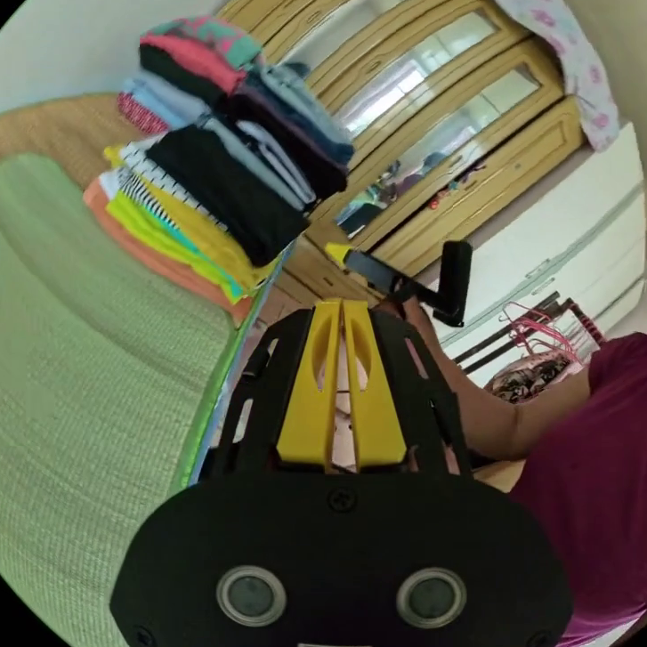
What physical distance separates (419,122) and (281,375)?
1838 mm

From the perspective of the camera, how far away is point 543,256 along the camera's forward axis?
5.706 feet

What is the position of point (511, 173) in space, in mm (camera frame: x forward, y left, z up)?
(1360, -1415, 1135)

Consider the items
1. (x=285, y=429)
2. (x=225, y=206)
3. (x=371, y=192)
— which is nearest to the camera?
(x=285, y=429)

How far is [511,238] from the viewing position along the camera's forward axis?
1.633 metres

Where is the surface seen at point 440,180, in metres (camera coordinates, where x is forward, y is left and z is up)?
(1.454, -0.801, 0.996)

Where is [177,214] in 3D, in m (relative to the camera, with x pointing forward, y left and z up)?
(0.455, 0.315, 0.227)

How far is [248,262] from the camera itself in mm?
572

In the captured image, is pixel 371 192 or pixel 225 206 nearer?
pixel 225 206

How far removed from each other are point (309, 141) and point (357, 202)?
0.900 metres

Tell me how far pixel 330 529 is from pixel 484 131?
2.085 metres

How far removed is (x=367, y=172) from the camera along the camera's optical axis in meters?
1.469

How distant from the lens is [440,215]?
5.346ft

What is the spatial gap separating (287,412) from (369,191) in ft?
5.871

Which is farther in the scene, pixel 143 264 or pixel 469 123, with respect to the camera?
pixel 469 123

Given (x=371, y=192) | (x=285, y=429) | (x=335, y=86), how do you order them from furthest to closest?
(x=371, y=192) > (x=335, y=86) > (x=285, y=429)

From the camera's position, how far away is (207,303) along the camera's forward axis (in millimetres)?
613

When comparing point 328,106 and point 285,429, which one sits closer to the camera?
point 285,429

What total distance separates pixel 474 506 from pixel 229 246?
58.7cm

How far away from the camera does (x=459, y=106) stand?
1.104 metres

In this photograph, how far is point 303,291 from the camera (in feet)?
7.041

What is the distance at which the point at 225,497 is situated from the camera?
49 millimetres

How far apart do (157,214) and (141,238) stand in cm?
7.1
